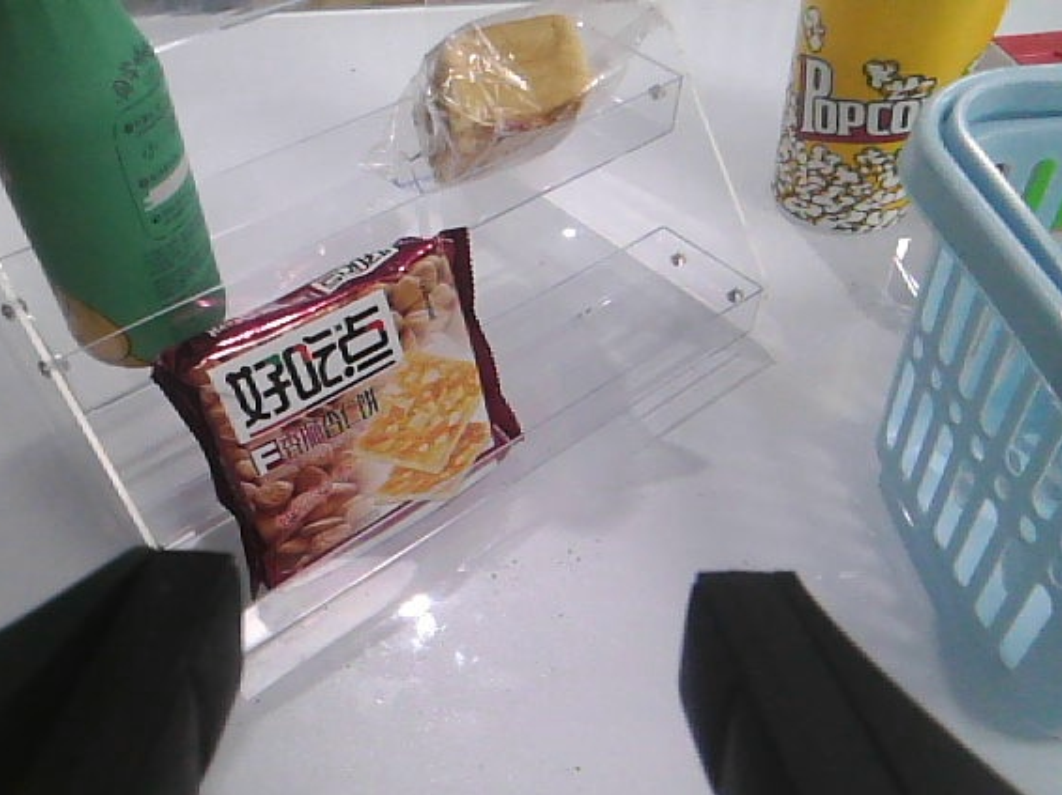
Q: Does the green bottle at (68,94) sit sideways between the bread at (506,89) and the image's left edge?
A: yes
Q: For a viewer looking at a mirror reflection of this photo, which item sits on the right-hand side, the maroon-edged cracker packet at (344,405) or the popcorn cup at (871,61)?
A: the maroon-edged cracker packet
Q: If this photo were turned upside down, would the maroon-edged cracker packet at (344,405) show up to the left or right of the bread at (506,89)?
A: right
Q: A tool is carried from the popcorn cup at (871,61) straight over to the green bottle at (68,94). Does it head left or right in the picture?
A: left
